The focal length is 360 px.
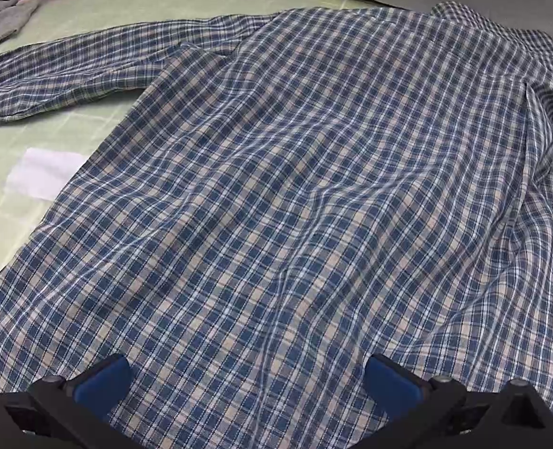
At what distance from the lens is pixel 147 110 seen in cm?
20.5

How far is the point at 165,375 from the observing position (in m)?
0.134

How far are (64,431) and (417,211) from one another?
0.179 meters

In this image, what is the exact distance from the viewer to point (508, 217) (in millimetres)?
188

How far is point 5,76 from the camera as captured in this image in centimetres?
26.8

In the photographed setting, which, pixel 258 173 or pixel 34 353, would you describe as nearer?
pixel 34 353

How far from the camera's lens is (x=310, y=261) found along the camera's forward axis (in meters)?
0.158

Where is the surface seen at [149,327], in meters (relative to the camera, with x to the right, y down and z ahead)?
(-0.056, 0.045, 0.145)

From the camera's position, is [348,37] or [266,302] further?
[348,37]

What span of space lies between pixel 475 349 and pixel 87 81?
0.305 m

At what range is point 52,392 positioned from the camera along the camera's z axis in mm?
72

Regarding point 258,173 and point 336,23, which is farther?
point 336,23

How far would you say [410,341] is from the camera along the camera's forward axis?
0.151 m

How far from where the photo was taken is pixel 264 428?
122 mm

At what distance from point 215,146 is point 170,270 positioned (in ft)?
0.277

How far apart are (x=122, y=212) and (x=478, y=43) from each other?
1.088ft

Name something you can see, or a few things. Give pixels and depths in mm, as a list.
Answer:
- blue-and-cream plaid shirt [295, 194]: 191 mm

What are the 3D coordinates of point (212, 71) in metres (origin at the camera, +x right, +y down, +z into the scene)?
(-0.043, -0.112, 0.237)
